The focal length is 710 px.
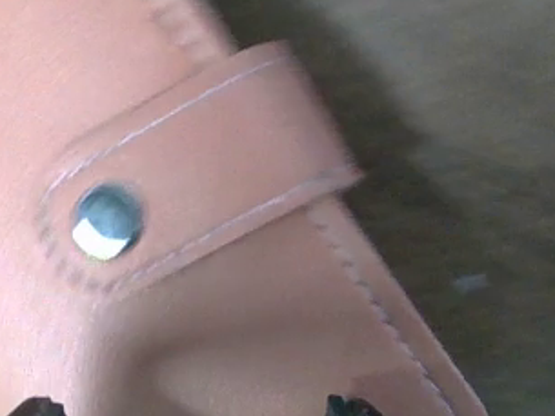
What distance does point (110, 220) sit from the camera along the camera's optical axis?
3.73 inches

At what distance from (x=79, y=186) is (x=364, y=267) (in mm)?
40

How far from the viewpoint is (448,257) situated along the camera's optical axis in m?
0.106

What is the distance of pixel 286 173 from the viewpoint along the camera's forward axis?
0.092 metres

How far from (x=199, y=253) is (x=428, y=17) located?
0.152 feet

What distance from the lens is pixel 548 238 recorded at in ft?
0.334

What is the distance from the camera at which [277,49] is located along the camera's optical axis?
0.310 feet

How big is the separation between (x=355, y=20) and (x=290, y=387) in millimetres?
53

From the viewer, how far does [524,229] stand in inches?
4.04

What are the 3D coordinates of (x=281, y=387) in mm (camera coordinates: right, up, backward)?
(0, -24, -97)

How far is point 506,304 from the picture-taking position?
10.4cm

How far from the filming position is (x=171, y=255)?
0.094 metres

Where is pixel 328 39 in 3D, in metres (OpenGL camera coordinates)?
(0.007, 0.025, -0.107)

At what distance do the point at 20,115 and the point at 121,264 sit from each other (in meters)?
0.026

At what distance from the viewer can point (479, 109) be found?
10.2 centimetres

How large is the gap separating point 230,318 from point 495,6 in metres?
0.056

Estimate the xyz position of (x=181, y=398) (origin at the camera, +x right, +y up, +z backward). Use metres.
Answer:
(-0.014, -0.027, -0.098)
